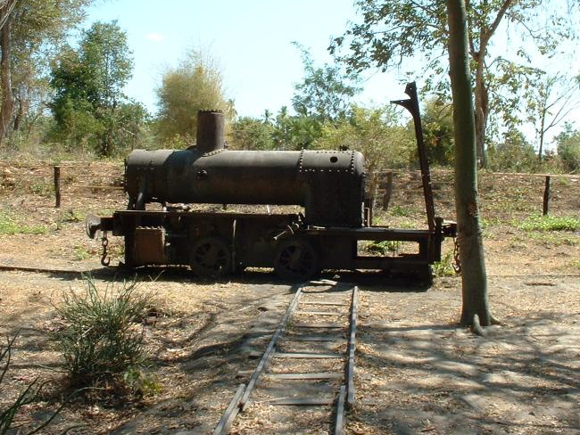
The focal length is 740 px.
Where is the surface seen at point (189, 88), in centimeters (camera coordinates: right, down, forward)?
(-498, -639, 3648)

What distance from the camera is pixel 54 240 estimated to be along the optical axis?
16.6 m

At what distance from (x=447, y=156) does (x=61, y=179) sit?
14661 mm

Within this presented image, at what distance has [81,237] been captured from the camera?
56.0 feet

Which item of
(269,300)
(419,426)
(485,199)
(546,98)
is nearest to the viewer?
(419,426)

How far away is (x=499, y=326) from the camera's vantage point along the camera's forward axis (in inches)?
345

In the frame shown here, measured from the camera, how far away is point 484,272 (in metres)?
8.73

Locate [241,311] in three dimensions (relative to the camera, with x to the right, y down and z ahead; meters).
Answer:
(-0.63, 1.22, 9.62)

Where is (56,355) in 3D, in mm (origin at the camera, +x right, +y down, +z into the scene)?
(-2444, 1443, 7767)

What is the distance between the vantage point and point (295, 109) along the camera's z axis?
48307mm

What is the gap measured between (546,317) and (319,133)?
25209 mm

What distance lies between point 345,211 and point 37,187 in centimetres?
1310

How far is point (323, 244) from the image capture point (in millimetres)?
12277

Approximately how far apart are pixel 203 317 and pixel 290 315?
1214 millimetres

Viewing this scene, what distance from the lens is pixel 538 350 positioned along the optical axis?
7564 mm

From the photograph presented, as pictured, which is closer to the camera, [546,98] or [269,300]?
[269,300]

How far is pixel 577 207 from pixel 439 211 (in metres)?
4.35

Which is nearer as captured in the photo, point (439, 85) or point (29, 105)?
point (439, 85)

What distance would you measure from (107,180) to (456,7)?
1667 centimetres

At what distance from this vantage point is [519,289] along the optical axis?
36.9ft

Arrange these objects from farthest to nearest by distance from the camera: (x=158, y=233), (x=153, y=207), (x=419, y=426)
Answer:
(x=153, y=207) → (x=158, y=233) → (x=419, y=426)

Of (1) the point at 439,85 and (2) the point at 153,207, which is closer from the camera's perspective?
(2) the point at 153,207

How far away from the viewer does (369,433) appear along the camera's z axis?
5003 millimetres
